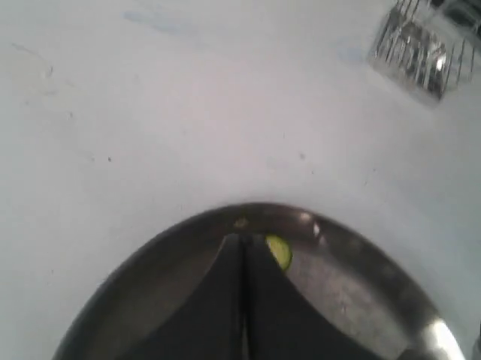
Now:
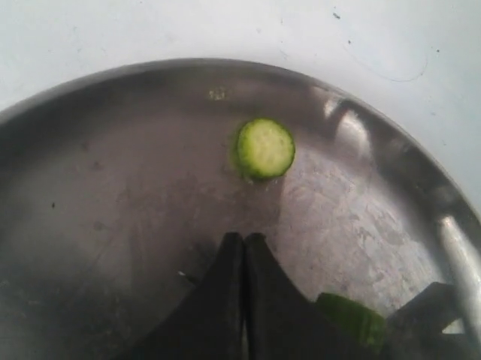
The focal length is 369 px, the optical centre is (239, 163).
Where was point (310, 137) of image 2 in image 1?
[296, 244]
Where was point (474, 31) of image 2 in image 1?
[400, 159]
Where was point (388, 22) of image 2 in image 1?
[339, 162]
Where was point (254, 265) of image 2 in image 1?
on the gripper
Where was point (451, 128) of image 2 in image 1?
[390, 230]
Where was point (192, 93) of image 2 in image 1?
[222, 223]
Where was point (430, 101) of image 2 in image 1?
[373, 213]
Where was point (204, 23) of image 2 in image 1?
[225, 178]
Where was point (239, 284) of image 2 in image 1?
on the gripper
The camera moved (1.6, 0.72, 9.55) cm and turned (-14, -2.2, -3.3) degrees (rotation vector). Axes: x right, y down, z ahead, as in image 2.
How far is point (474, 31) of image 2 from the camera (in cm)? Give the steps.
Match in image 1: (400, 159)
Lens distortion: small
Without the rotation = (400, 159) rotated by (14, 2.2, 3.3) degrees = (425, 76)
Parallax in x = 425 - 474 = -49 px
Pixels from centre = 425 - 239 = 186 px
Depth = (focal length · move right - pixels from centre · move ahead) / parallax = (369 · 1.6 - 186 · 9.55) / (-49) = (590.4 - 1776.3) / (-49) = -1185.9 / (-49) = 24.2 cm
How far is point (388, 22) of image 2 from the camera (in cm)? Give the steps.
Match in image 1: (339, 162)
Lens distortion: small
Without the rotation = (339, 162) rotated by (14, 2.2, 3.3) degrees = (360, 76)
Parallax in y = 76 - 22 = 54 px
Pixels from centre = 76 - 163 = -87 px
Depth = (focal length · move down - pixels from centre · move ahead) / parallax = (369 · 0.72 - (-87) · 9.55) / 54 = (265.68 - (-830.85)) / 54 = 1096.53 / 54 = 20.3 cm
